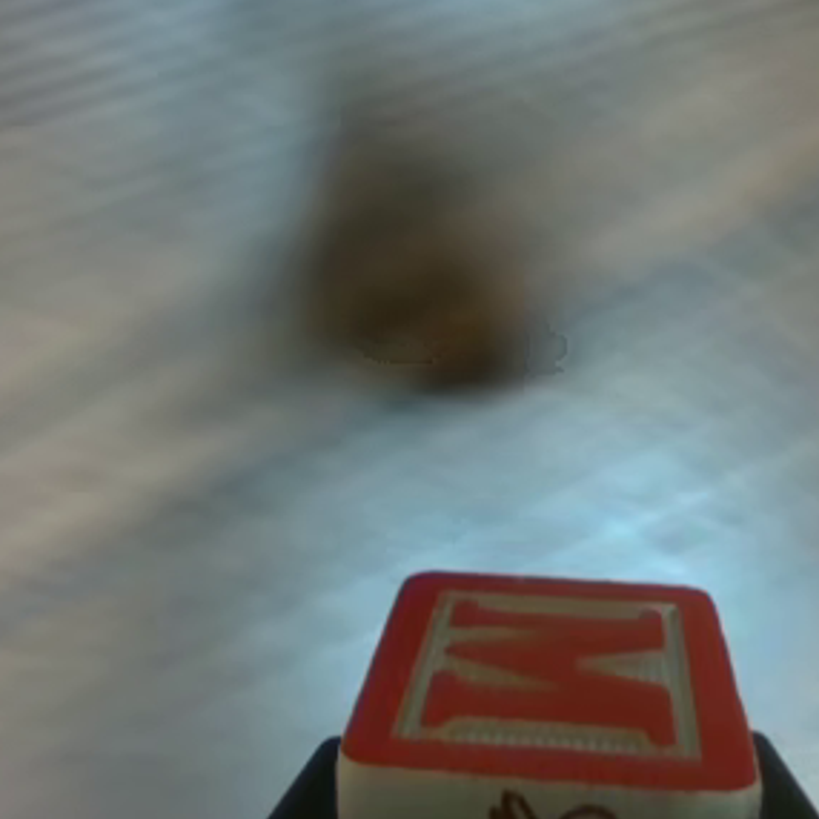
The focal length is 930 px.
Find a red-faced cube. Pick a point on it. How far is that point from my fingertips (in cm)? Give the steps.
Where the fingertips would meet: at (517, 789), depth ≈ 9.5 cm
Red-faced cube: at (545, 754), depth ≈ 6.9 cm
Ahead = object depth - fingertip depth = 6.9 - 9.5 = -2.6 cm
Right of the fingertips ≈ 0.2 cm
Down from the fingertips ≈ -1.2 cm
Distance = sqrt(ahead^2 + right^2 + down^2) = sqrt((-2.6)^2 + 0.2^2 + (-1.2)^2) = 2.9 cm
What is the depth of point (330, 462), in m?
0.136
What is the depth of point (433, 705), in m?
0.074
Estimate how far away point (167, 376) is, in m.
0.128
